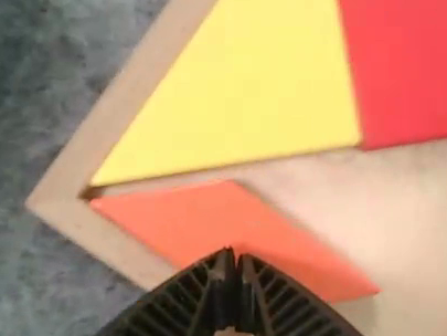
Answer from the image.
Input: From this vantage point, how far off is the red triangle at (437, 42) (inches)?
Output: 5 in.
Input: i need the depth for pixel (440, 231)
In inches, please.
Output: 5 in.
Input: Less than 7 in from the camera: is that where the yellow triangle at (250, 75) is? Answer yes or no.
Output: Yes.
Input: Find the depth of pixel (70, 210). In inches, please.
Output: 5 in.
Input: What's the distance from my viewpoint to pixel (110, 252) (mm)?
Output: 128 mm.
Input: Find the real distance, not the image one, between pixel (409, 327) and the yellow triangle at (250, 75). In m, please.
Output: 0.08 m.
